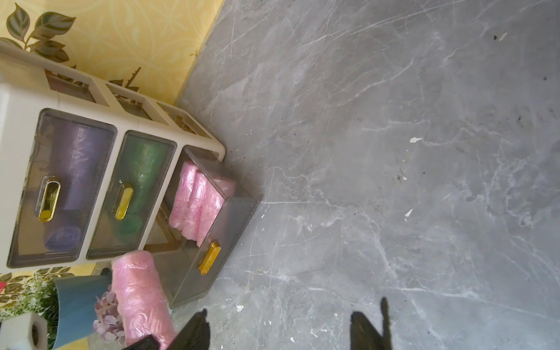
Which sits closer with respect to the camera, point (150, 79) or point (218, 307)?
point (218, 307)

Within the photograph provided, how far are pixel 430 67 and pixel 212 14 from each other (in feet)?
1.421

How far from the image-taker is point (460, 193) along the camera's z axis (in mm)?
222

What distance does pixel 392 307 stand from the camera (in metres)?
0.241

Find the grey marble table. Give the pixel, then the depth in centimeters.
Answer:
[408, 154], 25.1 centimeters

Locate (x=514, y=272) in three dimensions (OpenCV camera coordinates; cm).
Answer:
(18.3, 7.1, 19.5)

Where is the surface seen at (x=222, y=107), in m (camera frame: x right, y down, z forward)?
(-0.102, -0.110, 0.439)

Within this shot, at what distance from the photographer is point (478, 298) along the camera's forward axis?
205 millimetres

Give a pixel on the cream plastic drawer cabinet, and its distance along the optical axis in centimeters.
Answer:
(10, 116), 22.1 centimeters

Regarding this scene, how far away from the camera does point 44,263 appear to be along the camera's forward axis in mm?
294

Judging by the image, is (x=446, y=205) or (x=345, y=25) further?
(x=345, y=25)

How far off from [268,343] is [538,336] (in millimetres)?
265

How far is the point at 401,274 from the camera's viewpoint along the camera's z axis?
0.789 ft

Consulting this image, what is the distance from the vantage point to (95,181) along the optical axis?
0.966 ft

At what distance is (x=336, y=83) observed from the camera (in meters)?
0.309

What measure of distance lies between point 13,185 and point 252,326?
31.5 centimetres

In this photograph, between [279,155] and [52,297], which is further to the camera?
[52,297]

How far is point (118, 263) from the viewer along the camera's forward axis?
0.784ft

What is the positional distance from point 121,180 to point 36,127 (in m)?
0.101
